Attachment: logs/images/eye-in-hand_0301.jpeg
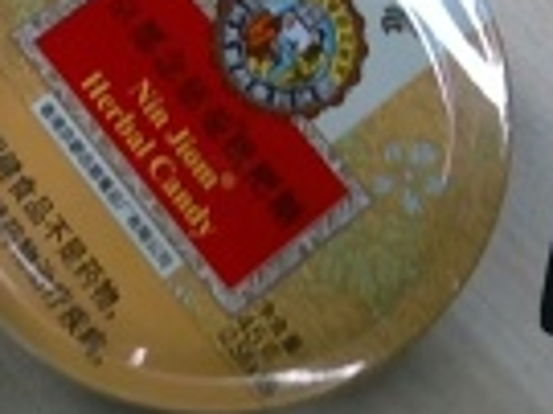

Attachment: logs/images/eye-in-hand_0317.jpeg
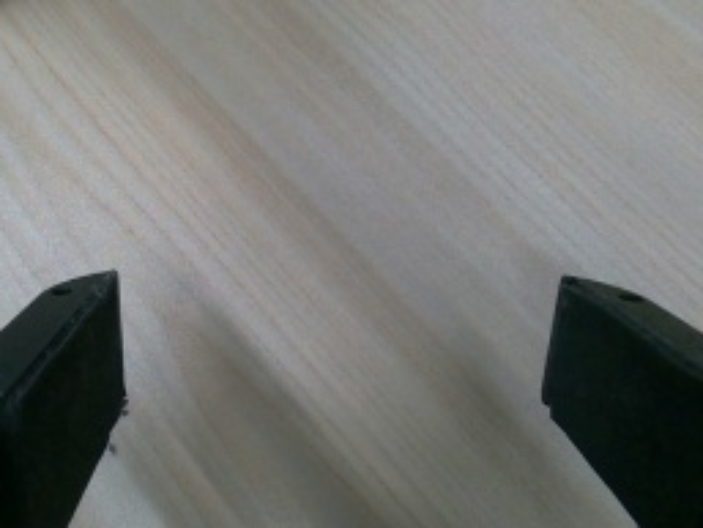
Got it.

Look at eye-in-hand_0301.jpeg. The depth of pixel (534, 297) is 13.8 cm.
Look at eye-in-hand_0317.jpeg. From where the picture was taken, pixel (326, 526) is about 11.6 cm away.
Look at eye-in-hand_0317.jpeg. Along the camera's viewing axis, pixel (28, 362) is 6.4 cm out.
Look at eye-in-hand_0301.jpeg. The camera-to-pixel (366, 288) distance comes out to 10.1 cm.
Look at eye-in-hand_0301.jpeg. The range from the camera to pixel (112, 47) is 9.6 cm.
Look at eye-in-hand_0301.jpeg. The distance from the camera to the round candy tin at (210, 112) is 9.8 cm.
